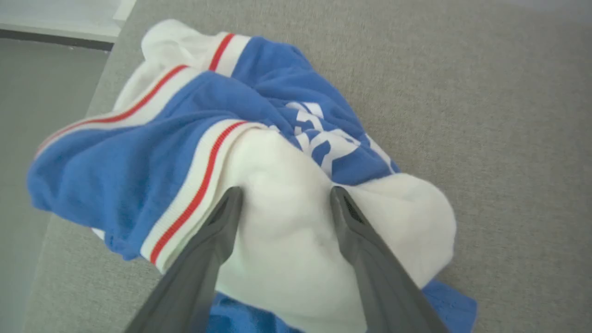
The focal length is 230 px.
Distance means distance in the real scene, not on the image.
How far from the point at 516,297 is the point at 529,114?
140 mm

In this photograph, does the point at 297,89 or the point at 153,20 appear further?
the point at 153,20

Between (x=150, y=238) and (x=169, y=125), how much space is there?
61 millimetres

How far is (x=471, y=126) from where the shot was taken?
171 millimetres

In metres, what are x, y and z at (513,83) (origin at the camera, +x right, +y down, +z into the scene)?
(0.188, -0.068, 0.187)

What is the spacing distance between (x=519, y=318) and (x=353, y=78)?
0.196 meters

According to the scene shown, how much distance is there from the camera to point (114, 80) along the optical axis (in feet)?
0.629

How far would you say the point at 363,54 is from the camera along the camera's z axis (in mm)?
193

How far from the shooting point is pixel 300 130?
142 millimetres

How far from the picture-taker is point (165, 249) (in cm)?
10.9

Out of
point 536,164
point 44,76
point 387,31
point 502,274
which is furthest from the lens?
point 44,76

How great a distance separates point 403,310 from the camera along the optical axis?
55 mm

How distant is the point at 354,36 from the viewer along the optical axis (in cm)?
20.0

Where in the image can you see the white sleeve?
[286, 250]

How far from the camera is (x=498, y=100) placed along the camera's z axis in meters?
0.180

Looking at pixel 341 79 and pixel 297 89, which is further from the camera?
pixel 341 79

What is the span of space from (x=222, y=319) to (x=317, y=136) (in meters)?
0.115

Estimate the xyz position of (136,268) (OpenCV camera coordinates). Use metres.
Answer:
(-0.110, 0.074, 0.156)
